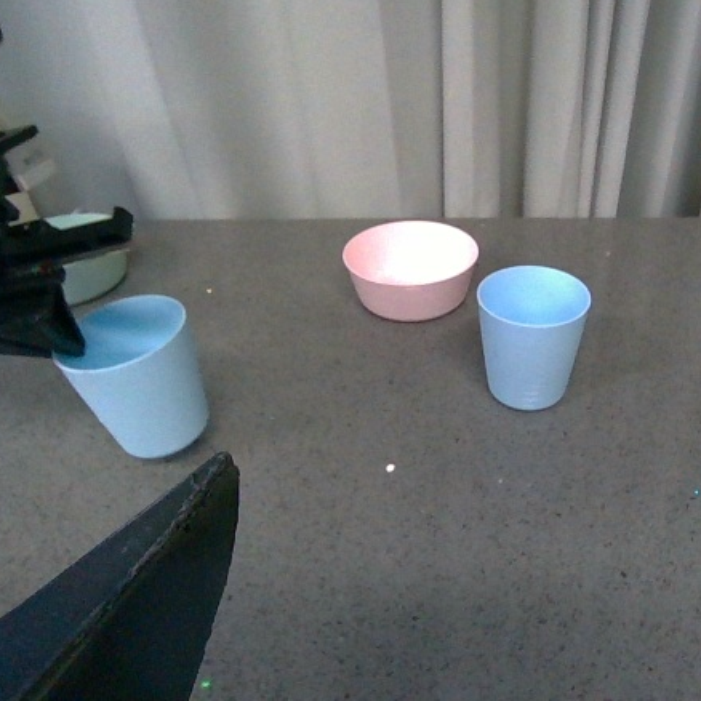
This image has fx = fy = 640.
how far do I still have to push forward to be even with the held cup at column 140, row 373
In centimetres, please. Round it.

around 22 centimetres

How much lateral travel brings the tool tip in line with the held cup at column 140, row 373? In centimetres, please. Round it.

18 centimetres left

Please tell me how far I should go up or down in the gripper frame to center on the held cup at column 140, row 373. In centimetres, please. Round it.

13 centimetres down

